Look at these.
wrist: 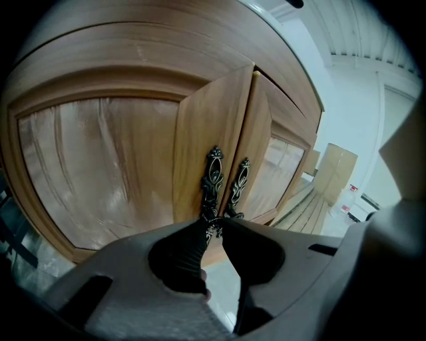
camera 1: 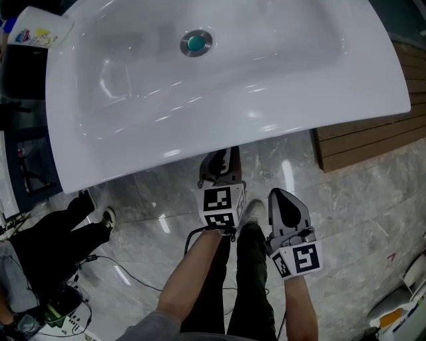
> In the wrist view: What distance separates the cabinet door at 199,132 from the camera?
0.082 m
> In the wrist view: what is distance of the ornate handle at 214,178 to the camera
0.101 m
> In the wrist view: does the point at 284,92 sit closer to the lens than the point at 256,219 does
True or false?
True
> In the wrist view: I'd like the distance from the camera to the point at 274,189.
0.187 m
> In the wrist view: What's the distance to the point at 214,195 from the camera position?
0.105 m
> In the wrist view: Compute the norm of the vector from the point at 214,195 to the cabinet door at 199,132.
0.066 m
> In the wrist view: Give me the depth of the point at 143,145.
0.069 m
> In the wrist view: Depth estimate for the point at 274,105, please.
0.087 m
